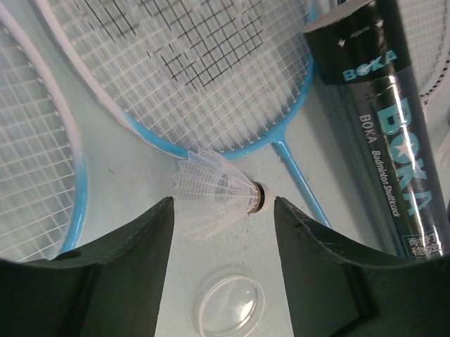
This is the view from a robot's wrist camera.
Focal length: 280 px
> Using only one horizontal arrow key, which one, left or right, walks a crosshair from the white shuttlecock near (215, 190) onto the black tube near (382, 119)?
right
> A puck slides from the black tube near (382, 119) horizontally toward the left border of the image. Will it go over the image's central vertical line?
yes
